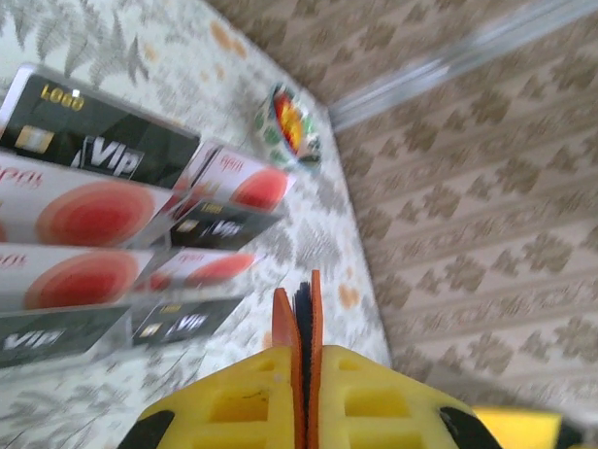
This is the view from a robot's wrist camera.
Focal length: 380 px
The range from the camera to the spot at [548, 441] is 21 centimeters.
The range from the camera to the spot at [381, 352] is 64 centimeters.
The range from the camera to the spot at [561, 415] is 58 centimeters.
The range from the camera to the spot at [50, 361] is 21 centimeters.
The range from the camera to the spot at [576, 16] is 65 centimeters.
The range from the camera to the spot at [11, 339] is 17 centimeters.
